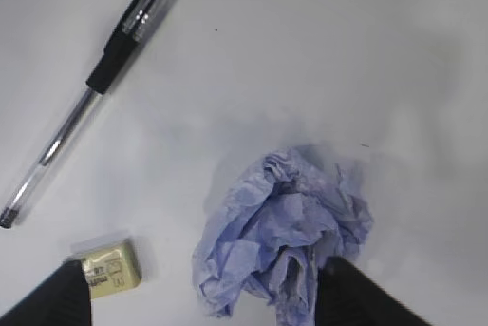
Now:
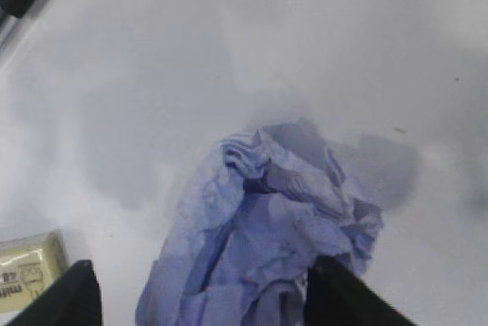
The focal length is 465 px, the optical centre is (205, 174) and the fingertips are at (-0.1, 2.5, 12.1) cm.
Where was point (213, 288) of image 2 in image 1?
[238, 240]
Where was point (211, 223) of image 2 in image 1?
[246, 203]
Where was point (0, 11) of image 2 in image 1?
[91, 91]
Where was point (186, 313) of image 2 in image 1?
[219, 250]
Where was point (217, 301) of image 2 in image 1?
[240, 248]
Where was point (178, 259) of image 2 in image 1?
[219, 217]
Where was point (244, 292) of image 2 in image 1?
[261, 249]
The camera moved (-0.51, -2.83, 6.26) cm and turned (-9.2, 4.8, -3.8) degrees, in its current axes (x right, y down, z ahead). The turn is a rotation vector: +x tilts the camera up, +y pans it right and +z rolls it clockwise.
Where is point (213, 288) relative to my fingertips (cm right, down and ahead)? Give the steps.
In image 1: (238, 240)
Lens distortion: small
Without the rotation = (238, 240) rotated by (9.2, -4.8, 3.8) degrees = (197, 166)
Parallax in y = 166 - 288 = -122 px
Pixels from centre = 166 - 174 = -8 px
Depth = (focal length × move down - pixels from centre × move ahead) / parallax = (465 × (-2.83) - (-8) × 6.26) / (-122) = (-1315.95 - (-50.08)) / (-122) = -1265.87 / (-122) = 10.4 cm
Right of the camera = (x - centre x) × depth / focal length = (213 - 205) × 10.4 / 465 = 0.2 cm
Down from the camera = (y - centre y) × depth / focal length = (288 - 174) × 10.4 / 465 = 2.5 cm
Offset = (right, down, depth) - fingertips = (0.2, 2.5, 10.4) - (-0.1, 2.5, 12.1) = (0.3, 0.0, -1.7) cm
Between the fingers? yes
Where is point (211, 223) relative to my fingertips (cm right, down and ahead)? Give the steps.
In image 1: (246, 203)
Lens distortion: small
Without the rotation = (246, 203) rotated by (9.2, -4.8, 3.8) degrees = (207, 130)
Parallax in y = 130 - 223 = -93 px
Pixels from centre = 130 - 174 = -44 px
Depth = (focal length × move down - pixels from centre × move ahead) / parallax = (465 × (-2.83) - (-44) × 6.26) / (-93) = (-1315.95 - (-275.44)) / (-93) = -1040.51 / (-93) = 11.2 cm
Right of the camera = (x - centre x) × depth / focal length = (211 - 205) × 11.2 / 465 = 0.1 cm
Down from the camera = (y - centre y) × depth / focal length = (223 - 174) × 11.2 / 465 = 1.2 cm
Offset = (right, down, depth) - fingertips = (0.1, 1.2, 11.2) - (-0.1, 2.5, 12.1) = (0.2, -1.3, -0.9) cm
Between the fingers? maybe
